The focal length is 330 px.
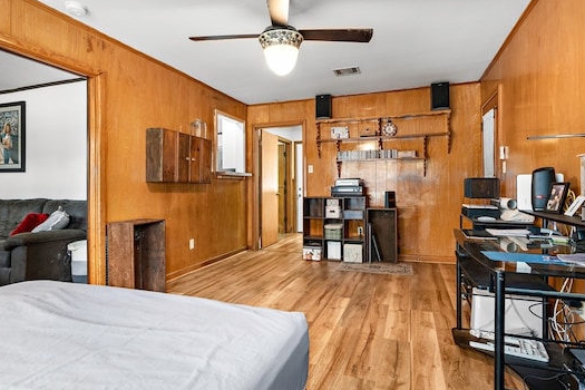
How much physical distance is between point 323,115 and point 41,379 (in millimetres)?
4755

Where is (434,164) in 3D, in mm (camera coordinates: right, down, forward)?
(2004, -433, 4755)

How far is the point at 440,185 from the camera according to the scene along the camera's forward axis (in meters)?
4.73

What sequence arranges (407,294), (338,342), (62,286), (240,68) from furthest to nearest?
(240,68), (407,294), (338,342), (62,286)

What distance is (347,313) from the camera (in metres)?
2.77

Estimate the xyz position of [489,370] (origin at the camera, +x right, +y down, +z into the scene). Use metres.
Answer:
(1.13, 1.01, 1.91)

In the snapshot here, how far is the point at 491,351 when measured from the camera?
6.69 ft

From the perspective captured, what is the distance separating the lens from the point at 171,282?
3.73m

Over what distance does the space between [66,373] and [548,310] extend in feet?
9.15

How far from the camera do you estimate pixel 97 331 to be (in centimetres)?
109

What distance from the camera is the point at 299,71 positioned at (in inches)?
161

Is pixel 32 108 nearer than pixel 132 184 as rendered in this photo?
No

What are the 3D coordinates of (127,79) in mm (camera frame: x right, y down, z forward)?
(-1648, -1150, 3316)

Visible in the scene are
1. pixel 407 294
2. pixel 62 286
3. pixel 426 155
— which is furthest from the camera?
pixel 426 155

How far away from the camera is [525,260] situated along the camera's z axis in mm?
1324

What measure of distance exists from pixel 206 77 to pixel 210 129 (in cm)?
73

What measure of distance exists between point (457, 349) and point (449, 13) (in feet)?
8.43

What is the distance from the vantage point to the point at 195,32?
304cm

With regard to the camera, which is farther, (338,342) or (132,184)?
(132,184)

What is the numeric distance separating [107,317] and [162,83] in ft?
10.4

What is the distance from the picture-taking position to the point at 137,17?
274 cm

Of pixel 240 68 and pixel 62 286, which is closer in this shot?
pixel 62 286

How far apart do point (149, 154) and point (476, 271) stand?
3.15m
